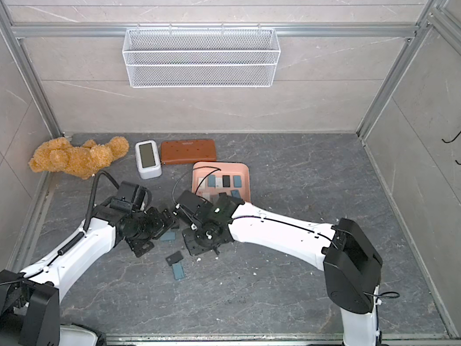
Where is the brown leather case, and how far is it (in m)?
(172, 152), 1.148 m
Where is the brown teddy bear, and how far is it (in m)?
(85, 160), 1.007 m
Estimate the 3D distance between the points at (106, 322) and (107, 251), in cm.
32.1
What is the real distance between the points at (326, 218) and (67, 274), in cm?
80.1
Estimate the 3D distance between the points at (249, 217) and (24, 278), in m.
0.371
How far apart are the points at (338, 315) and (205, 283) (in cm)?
35.4
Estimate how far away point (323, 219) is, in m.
1.008
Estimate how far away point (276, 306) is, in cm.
83.9
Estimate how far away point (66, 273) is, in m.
0.479
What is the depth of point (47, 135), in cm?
122.0
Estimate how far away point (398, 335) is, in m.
0.804
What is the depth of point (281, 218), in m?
0.561
